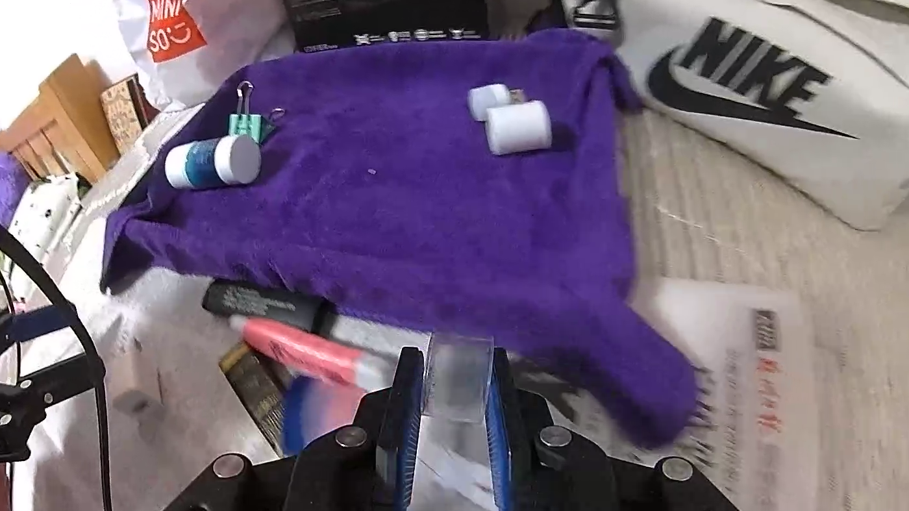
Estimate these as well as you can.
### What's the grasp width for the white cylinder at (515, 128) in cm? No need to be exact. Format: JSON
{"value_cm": 4}

